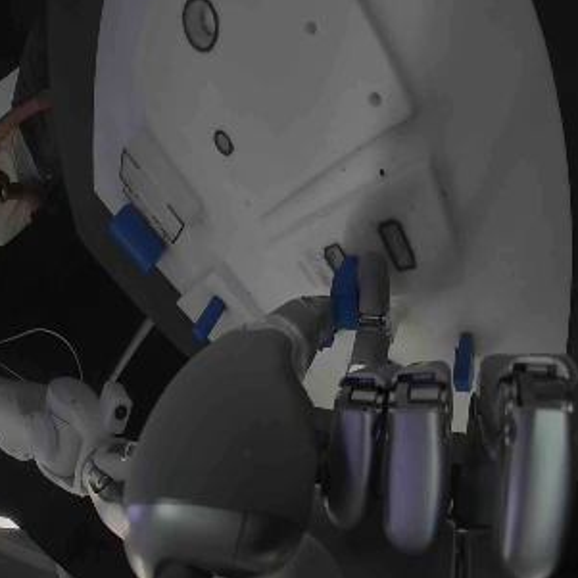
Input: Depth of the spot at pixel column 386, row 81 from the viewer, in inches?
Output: 3.1
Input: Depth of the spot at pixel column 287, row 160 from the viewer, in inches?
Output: 4.8
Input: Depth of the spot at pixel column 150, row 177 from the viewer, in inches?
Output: 6.8
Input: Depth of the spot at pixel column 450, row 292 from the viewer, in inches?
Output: 4.8
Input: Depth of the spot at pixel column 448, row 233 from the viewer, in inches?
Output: 3.8
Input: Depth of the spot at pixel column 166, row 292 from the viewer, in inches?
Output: 16.1
